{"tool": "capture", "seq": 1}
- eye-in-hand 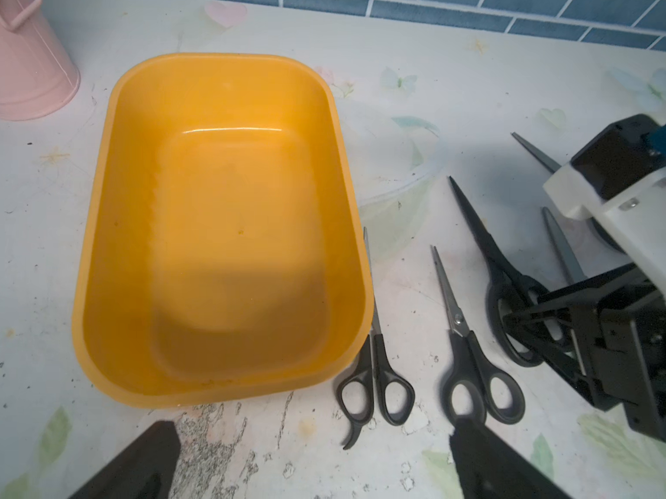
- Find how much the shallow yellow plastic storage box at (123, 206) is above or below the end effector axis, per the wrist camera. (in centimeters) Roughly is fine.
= 3 up
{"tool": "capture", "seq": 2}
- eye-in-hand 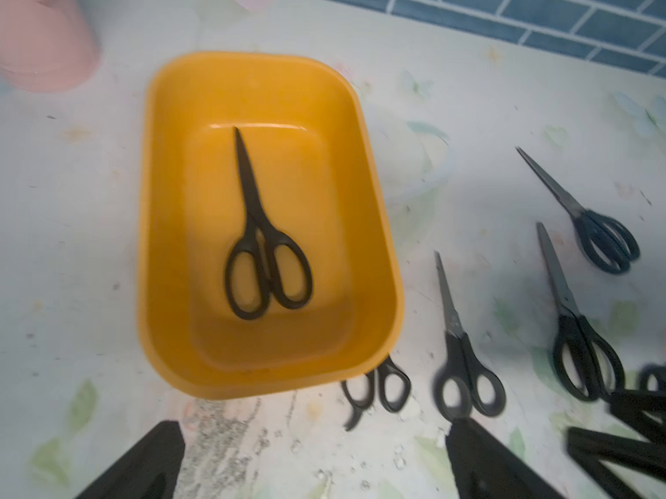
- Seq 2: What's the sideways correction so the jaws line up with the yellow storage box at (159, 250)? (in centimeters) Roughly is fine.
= 10 to the left
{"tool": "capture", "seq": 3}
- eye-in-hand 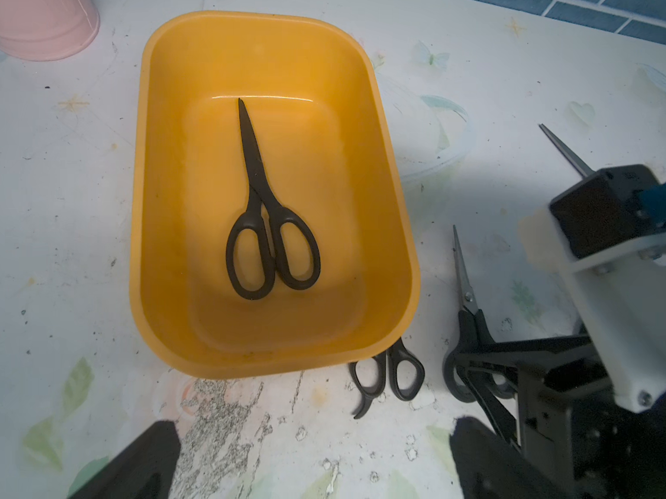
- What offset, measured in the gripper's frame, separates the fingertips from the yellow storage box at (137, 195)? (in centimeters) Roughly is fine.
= 10 to the left, 4 up, 10 forward
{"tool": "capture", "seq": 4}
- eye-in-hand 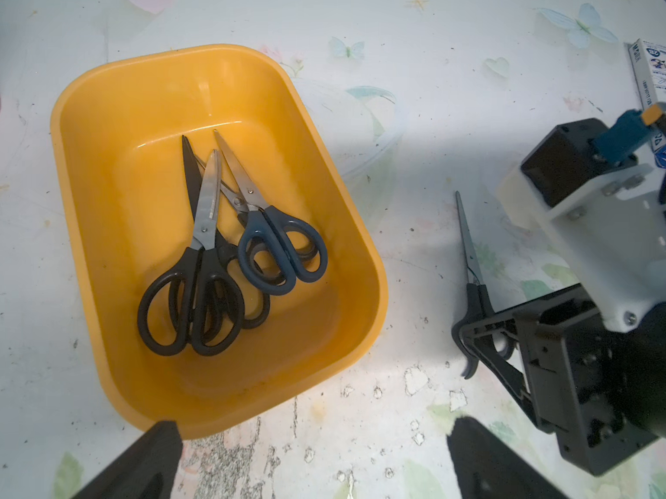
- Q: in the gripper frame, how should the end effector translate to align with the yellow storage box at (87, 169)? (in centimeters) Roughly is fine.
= 16 to the left, 5 up
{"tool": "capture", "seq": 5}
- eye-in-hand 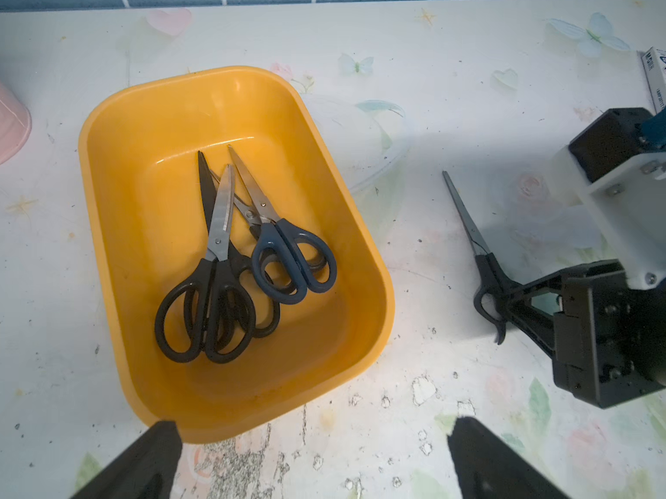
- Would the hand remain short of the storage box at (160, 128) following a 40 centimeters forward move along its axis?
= No
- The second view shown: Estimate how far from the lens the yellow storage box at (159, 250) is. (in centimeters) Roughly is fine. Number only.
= 19
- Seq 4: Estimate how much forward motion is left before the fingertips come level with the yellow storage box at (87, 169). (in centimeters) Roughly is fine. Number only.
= 14
